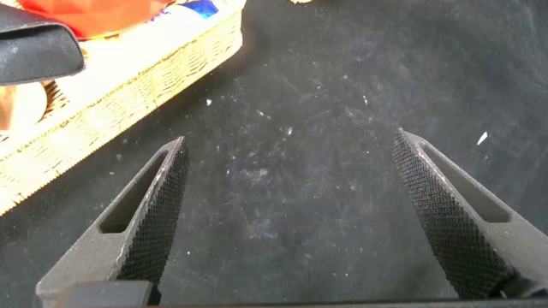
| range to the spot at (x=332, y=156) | 28.9 cm |
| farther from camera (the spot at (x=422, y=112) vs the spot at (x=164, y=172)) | the spot at (x=422, y=112) |
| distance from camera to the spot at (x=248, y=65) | 31.3 cm |
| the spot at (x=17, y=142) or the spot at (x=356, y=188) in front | the spot at (x=17, y=142) |
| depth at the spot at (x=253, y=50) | 32.0 cm |
